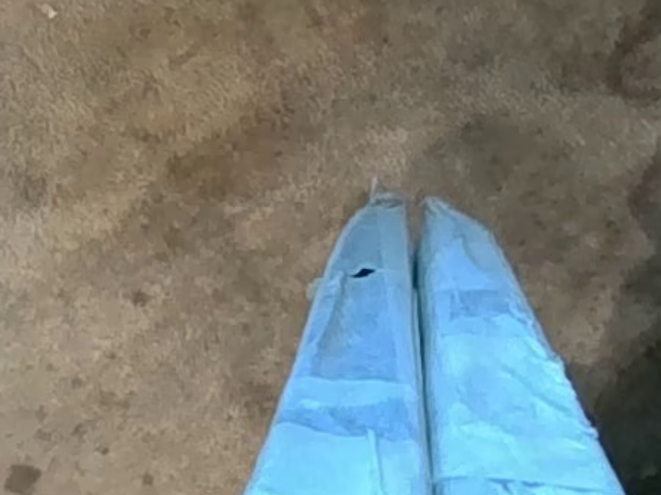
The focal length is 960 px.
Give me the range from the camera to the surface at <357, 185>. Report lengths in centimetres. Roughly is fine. 50 cm
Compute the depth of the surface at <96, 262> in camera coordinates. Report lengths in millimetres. 512 mm
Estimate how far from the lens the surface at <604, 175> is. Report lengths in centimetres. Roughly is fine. 49 cm
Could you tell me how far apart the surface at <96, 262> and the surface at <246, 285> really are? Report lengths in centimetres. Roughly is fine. 8 cm
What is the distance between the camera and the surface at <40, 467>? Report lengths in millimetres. 545 mm
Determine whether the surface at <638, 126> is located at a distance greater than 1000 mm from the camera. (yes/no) no
